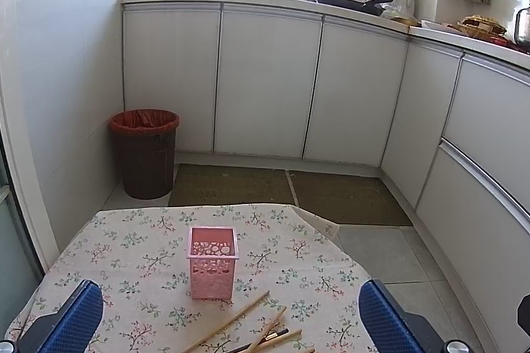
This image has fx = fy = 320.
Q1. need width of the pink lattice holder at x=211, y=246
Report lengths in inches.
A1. About 2.7 in, judging by the image.

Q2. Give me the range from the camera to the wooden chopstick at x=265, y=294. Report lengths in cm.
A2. I'd say 51.9 cm.

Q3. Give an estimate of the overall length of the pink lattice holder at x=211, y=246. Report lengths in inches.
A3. Roughly 4.7 in.

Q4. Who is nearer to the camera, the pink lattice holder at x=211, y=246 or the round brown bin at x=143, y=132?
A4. Looks like the pink lattice holder.

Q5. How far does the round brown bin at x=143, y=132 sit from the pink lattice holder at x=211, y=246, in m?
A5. Around 0.643 m, point to point.

